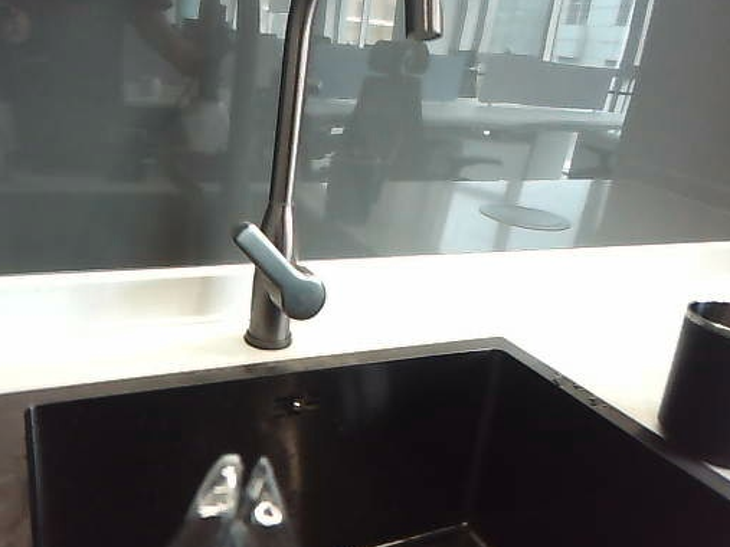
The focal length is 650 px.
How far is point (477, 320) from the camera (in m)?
0.752
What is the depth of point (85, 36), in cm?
57.5
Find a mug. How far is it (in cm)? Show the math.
Location: (714, 380)
Edge pixels: (707, 301), (707, 461)
Apparent size = 461 − 301 = 160 px
Real size ≈ 13.0 cm
Distance from the camera = focal length × real size ÷ apparent size = 650 × 13.0 ÷ 160 = 52.8 cm
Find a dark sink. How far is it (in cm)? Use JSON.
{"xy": [412, 439], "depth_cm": 63.9}
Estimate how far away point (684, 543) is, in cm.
48.9
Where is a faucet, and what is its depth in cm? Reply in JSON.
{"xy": [281, 209], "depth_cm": 59.9}
